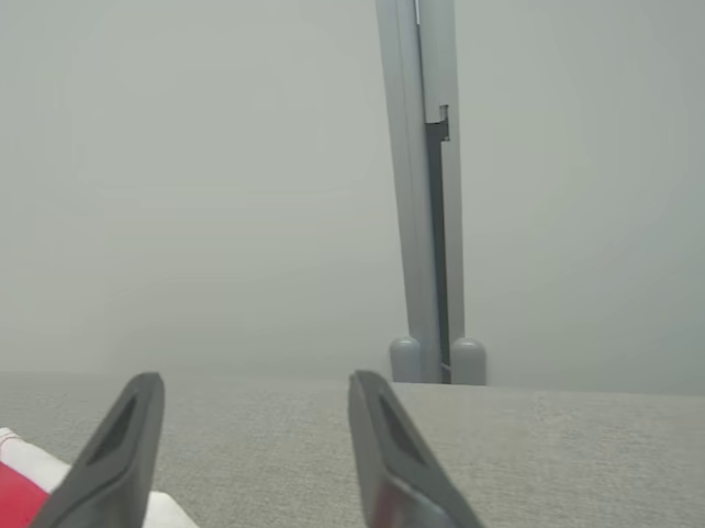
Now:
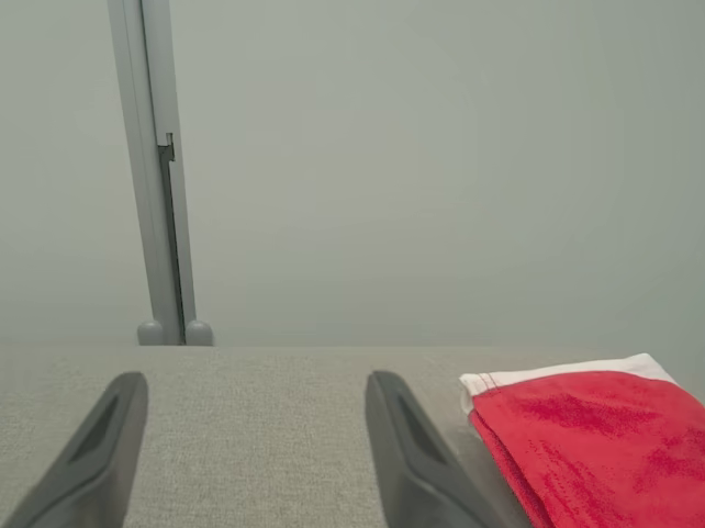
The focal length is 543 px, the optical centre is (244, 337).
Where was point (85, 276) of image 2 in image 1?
[331, 286]
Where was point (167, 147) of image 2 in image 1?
[439, 124]
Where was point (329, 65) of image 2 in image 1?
out of view
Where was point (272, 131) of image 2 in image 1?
[593, 83]
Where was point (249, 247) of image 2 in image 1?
[547, 243]
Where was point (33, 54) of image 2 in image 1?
[281, 35]
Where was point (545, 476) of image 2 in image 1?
out of view
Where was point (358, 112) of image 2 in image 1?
out of view
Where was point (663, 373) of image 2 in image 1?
out of view
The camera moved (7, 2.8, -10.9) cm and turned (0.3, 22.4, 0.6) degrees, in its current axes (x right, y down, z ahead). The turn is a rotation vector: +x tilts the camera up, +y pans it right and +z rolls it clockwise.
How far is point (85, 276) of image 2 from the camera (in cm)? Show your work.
Same point in image 1: (331, 286)
Lens distortion: small
With the camera's turn undone = (331, 286) rotated by (-0.3, -22.4, -0.6) degrees = (115, 288)
Disparity in x = 115 − 85 = 30 px
Pixels from centre = 115 − 244 = -129 px
Depth = (focal length × move right − pixels from centre × move ahead) ÷ disparity = (543 × 7 − (-129) × (-10.9)) ÷ 30 = (3801 − 1406.1) ÷ 30 = 2394.9 ÷ 30 = 79.8 cm
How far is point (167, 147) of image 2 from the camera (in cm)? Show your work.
Same point in image 1: (439, 124)
Lens distortion: small
With the camera's turn undone = (439, 124) rotated by (-0.3, -22.4, -0.6) degrees = (217, 139)
Disparity in x = 217 − 167 = 50 px
Pixels from centre = 217 − 244 = -27 px
Depth = (focal length × move right − pixels from centre × move ahead) ÷ disparity = (543 × 7 − (-27) × (-10.9)) ÷ 50 = (3801 − 294.3) ÷ 50 = 3506.7 ÷ 50 = 70.1 cm
